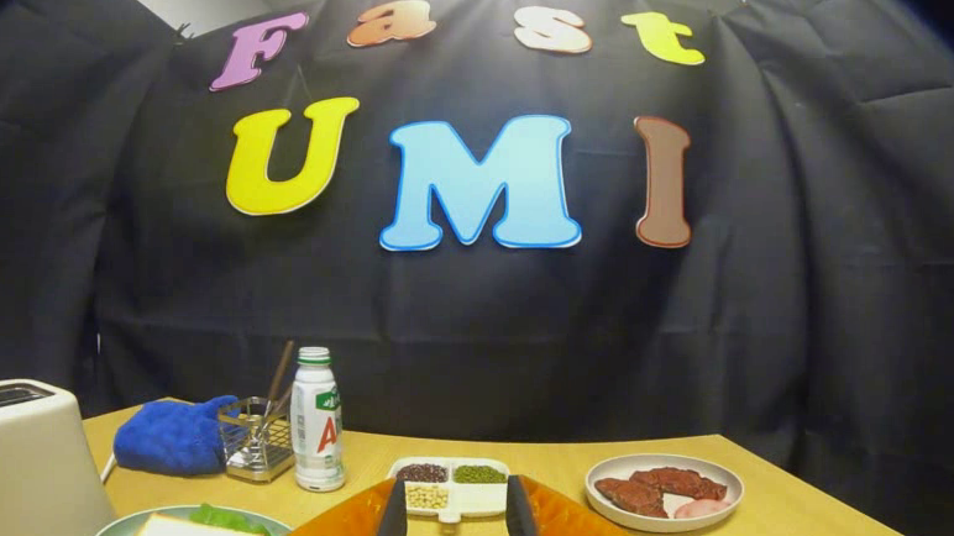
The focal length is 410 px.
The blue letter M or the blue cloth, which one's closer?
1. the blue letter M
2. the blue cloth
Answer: 2
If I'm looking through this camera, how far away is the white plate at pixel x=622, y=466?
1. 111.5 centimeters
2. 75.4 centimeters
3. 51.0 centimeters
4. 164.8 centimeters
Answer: 3
